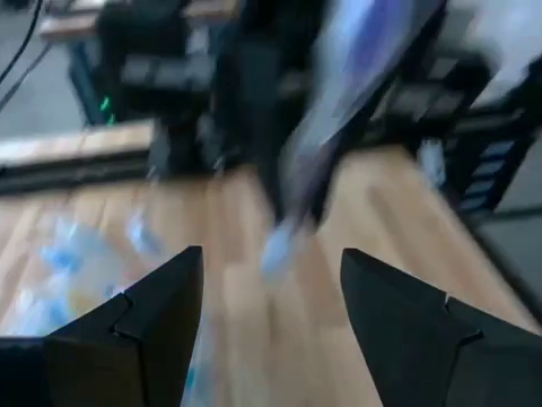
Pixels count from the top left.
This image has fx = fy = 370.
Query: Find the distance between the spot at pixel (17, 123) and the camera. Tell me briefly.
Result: In camera coordinates, the spot at pixel (17, 123) has a depth of 253.5 cm.
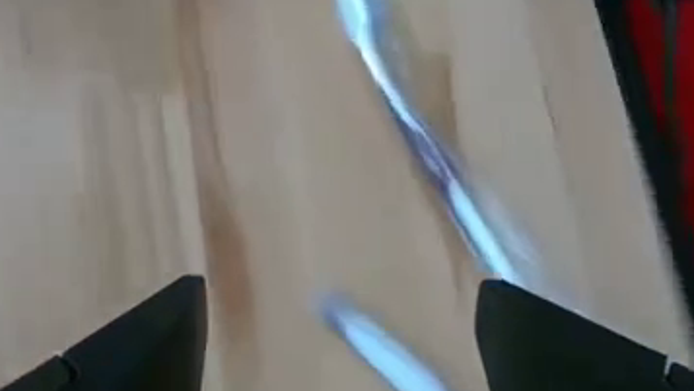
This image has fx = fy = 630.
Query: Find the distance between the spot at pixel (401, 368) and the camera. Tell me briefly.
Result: In camera coordinates, the spot at pixel (401, 368) has a depth of 25.0 cm.
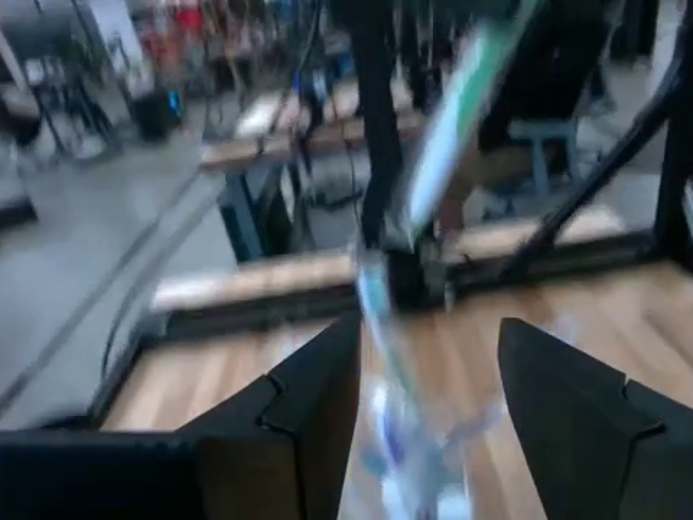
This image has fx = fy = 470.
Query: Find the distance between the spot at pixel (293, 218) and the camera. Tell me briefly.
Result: In camera coordinates, the spot at pixel (293, 218) has a depth of 261.6 cm.
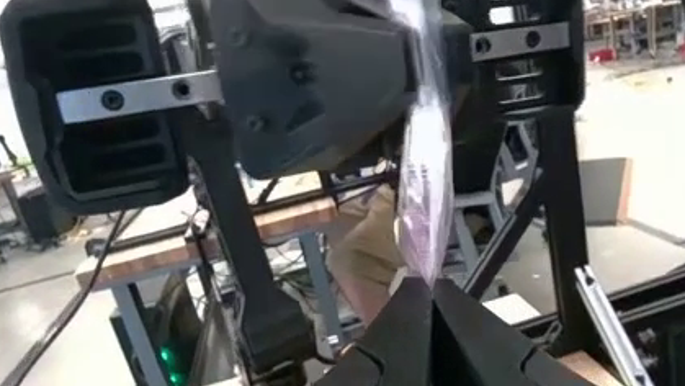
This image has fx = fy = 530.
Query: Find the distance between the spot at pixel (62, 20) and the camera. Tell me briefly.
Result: In camera coordinates, the spot at pixel (62, 20) has a depth of 15.8 cm.
